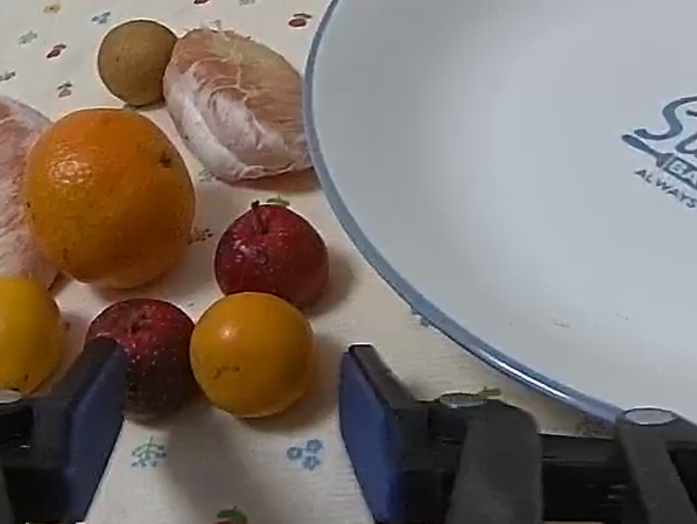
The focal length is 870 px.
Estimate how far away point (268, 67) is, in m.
0.246
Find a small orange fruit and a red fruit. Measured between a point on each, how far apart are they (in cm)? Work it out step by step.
Small orange fruit: at (104, 184), depth ≈ 19.5 cm
Red fruit: at (273, 247), depth ≈ 18.6 cm
Gap in the image plane ≈ 4.0 cm
Depth gap = 19.5 − 18.6 = 0.9 cm
Total distance = √(gap in the image plane² + depth gap²) = √(4.0² + 0.9²) = 4.1 cm
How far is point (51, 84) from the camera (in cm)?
29.5
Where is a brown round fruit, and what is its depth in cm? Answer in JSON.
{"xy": [136, 53], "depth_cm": 26.1}
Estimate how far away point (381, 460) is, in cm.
9.8
